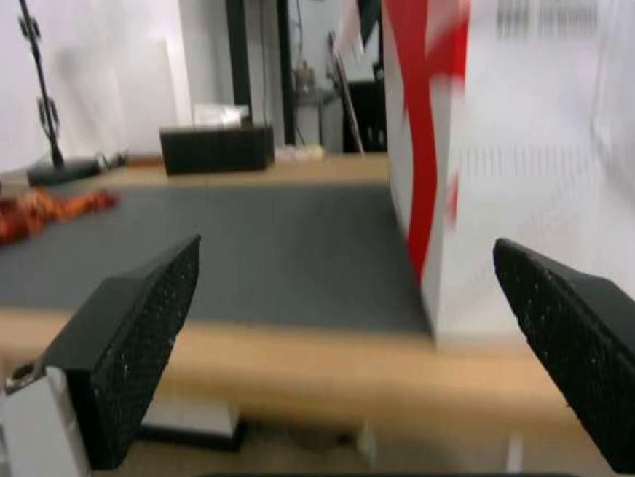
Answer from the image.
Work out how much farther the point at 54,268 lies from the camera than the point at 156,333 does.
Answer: 31.0cm
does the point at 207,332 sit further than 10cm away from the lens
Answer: Yes
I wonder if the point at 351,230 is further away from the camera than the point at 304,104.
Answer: No
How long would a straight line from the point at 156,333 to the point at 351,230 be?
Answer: 35.6cm
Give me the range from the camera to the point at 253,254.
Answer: 39.6cm
